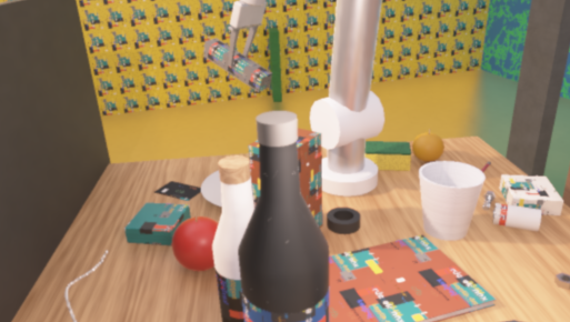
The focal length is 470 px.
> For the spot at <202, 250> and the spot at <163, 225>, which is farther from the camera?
the spot at <163, 225>
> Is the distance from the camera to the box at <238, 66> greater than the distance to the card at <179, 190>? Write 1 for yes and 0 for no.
1
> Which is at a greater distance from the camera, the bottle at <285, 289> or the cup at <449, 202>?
the cup
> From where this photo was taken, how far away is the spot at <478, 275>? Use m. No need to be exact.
0.64 meters
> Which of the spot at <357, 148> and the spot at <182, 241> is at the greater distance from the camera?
the spot at <357, 148>
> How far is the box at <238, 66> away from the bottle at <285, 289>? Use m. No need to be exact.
0.88 meters
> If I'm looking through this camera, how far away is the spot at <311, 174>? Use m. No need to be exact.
0.70 meters
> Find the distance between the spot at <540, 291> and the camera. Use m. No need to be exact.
0.61 meters
